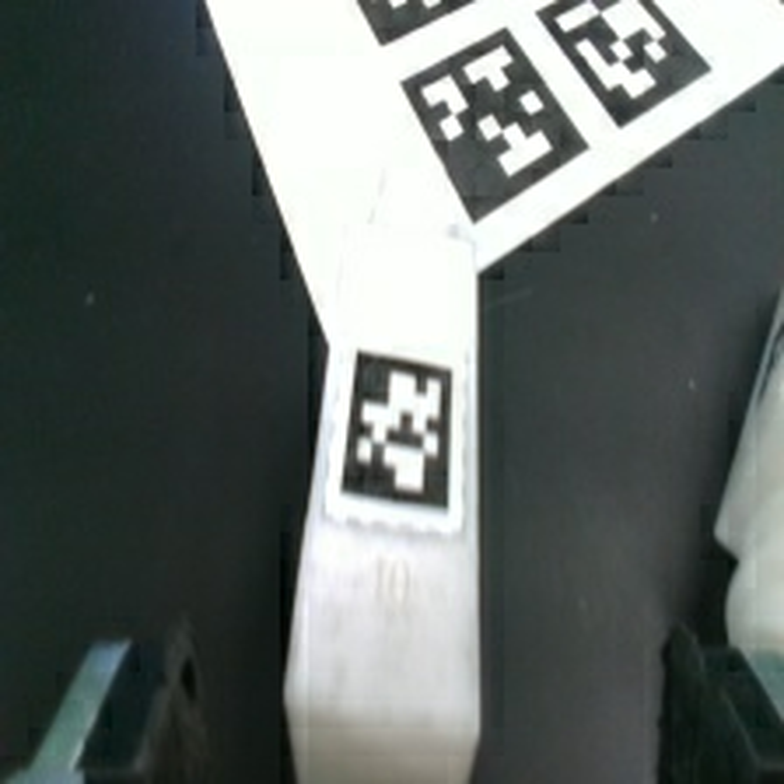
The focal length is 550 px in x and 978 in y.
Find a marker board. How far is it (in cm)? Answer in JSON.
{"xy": [351, 89], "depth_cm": 19.4}
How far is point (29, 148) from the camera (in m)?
0.176
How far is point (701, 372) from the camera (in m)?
0.152
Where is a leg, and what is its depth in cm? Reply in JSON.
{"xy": [393, 491], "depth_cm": 9.7}
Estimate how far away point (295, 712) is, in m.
0.084
